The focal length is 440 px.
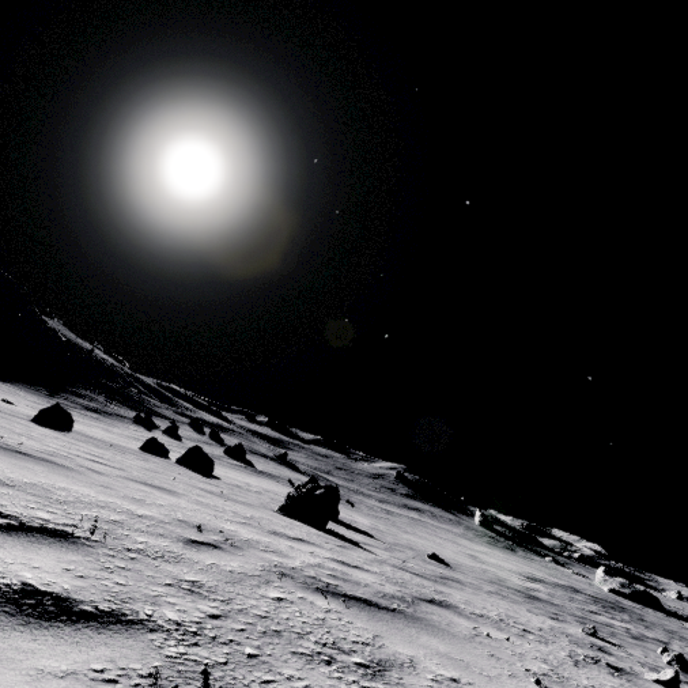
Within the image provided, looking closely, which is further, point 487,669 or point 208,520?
point 208,520

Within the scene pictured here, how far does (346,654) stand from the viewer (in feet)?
7.01

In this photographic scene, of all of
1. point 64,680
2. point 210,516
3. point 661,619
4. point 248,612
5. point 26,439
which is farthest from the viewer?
point 661,619

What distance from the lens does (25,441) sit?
620 centimetres

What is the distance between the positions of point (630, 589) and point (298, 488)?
49500mm

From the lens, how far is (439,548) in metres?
20.6

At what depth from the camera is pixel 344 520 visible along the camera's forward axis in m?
17.1

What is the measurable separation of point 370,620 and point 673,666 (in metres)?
7.71

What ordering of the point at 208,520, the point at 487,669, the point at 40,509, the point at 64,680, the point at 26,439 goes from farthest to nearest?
the point at 26,439 > the point at 208,520 > the point at 40,509 > the point at 487,669 > the point at 64,680

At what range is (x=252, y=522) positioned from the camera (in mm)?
6024

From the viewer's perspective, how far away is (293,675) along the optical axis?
1725 mm

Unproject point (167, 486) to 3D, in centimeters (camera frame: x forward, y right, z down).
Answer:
(696, -275, 232)

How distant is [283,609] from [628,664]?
217 inches

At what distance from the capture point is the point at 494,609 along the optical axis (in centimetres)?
582

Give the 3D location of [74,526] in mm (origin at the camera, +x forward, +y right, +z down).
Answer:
(2748, -1651, 1158)

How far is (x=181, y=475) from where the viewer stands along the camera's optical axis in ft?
34.8

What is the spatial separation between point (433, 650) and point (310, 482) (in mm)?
14174

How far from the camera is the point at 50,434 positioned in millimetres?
8964

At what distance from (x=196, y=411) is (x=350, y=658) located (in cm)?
7312

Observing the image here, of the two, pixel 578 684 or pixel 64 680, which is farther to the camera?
pixel 578 684

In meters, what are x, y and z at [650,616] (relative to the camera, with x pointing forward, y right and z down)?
(27.36, 21.59, 19.37)

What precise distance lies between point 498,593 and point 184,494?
7.10m

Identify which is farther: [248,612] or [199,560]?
[199,560]
